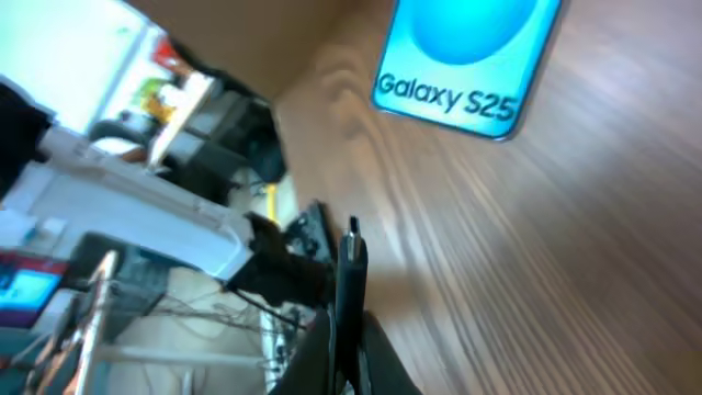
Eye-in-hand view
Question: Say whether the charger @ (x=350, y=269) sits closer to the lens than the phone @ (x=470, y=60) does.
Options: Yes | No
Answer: Yes

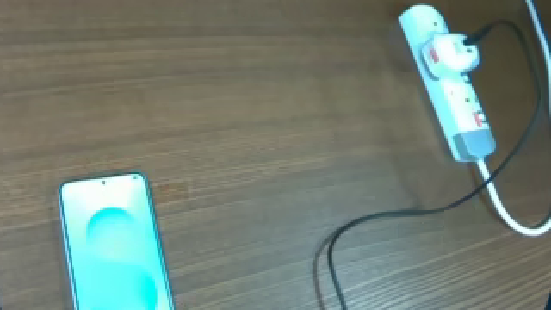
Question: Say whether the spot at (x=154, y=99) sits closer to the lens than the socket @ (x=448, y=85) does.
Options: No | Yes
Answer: Yes

